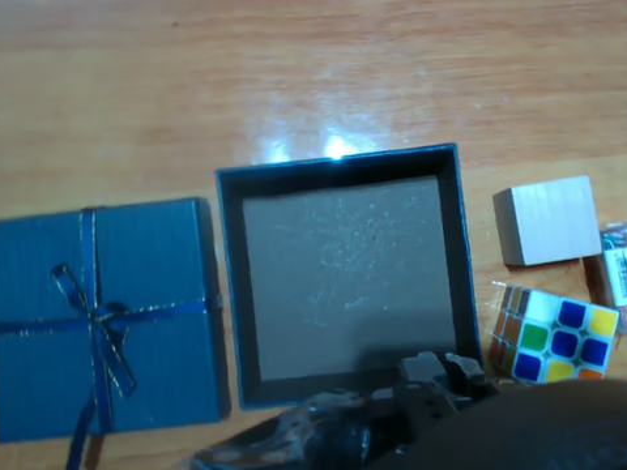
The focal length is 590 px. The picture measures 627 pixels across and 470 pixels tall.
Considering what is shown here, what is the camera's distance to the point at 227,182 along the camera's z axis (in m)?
0.37

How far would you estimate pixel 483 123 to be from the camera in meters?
0.42

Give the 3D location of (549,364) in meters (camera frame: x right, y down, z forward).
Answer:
(0.144, 0.079, 0.357)

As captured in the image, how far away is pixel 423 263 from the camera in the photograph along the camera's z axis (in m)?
0.42

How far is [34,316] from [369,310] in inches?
8.85

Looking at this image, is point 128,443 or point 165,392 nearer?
point 165,392

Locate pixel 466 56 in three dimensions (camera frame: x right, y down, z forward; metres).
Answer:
(0.110, -0.127, 0.421)

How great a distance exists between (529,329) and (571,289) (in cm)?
7.4

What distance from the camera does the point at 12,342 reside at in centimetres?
40.2

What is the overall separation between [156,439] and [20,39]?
30.6cm

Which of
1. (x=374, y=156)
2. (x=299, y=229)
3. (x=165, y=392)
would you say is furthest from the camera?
(x=299, y=229)

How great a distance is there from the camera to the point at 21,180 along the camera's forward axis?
0.44 m

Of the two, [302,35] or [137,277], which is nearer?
[137,277]

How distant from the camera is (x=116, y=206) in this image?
402 mm

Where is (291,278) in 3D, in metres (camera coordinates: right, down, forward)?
(-0.015, 0.031, 0.423)

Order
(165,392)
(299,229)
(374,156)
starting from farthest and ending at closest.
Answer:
(299,229)
(165,392)
(374,156)

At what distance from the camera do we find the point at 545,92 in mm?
416

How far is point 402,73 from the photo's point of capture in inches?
16.67

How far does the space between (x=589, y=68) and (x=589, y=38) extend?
21mm

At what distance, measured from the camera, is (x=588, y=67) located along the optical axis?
0.41 meters

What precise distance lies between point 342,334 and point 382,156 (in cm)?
13.7

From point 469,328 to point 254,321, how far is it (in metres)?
0.15

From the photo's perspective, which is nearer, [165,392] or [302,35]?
[165,392]
